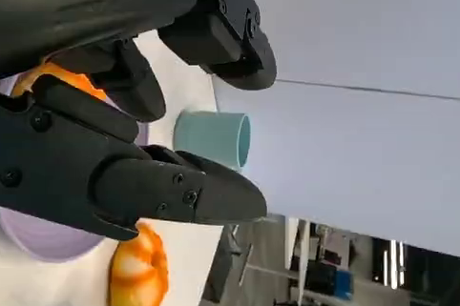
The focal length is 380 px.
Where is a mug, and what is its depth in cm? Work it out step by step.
Location: (217, 139)
Edges: (172, 136), (249, 143)
Size in the image = √((249 - 172)² + (143 - 136)²) = 77 px
Physical size ≈ 11.2 cm
Depth = focal length × physical size / size in the image = 380 × 11.2 / 77 = 55.3 cm
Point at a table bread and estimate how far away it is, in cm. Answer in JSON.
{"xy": [137, 284], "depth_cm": 39.4}
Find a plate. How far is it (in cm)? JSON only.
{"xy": [44, 236], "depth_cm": 29.9}
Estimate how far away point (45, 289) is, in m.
0.318
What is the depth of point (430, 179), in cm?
58.9
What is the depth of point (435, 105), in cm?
51.0
